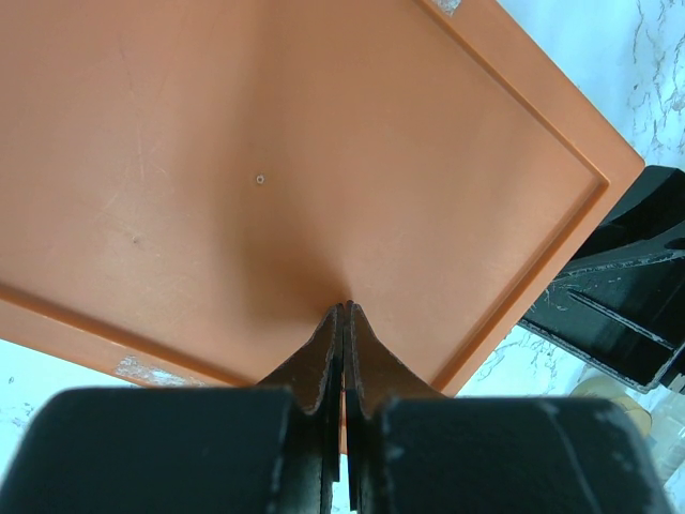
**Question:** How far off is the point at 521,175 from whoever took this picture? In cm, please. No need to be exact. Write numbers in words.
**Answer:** fourteen centimetres

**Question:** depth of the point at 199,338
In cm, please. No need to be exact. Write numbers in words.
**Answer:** fourteen centimetres

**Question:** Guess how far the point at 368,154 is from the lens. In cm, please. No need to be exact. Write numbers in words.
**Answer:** thirteen centimetres

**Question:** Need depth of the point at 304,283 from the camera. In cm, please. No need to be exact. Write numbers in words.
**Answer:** fourteen centimetres

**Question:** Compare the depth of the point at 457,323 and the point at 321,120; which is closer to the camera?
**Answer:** the point at 321,120

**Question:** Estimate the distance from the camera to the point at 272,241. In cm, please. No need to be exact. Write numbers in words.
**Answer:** thirteen centimetres

